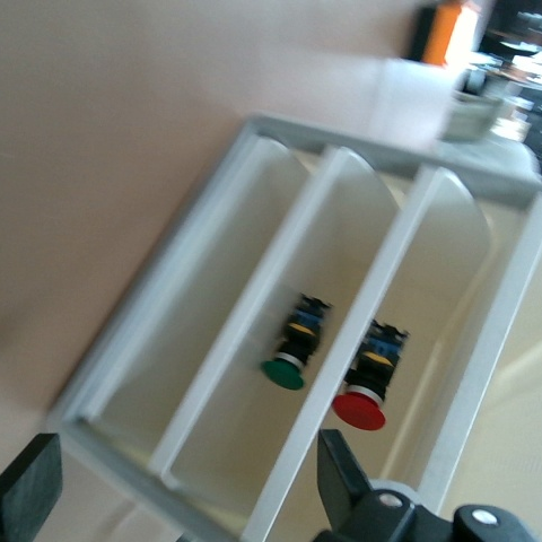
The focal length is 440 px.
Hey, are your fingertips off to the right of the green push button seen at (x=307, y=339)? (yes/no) no
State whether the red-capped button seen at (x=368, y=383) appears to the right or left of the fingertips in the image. right
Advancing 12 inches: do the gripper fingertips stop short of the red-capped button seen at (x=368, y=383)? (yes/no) no
